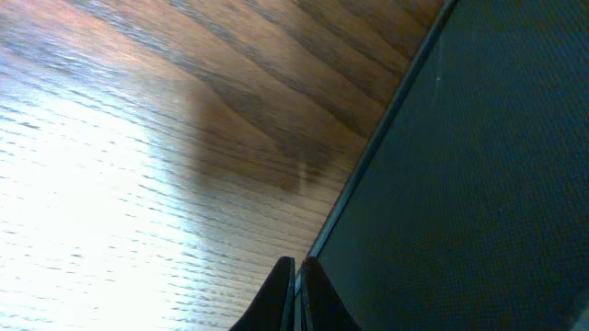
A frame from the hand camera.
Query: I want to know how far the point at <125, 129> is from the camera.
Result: 9.6 cm.
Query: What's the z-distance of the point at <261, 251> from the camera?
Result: About 12.4 cm.
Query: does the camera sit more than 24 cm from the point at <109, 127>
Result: No.
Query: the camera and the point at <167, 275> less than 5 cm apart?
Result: No.
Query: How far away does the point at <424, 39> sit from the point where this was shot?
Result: Roughly 11.7 cm from the viewpoint.
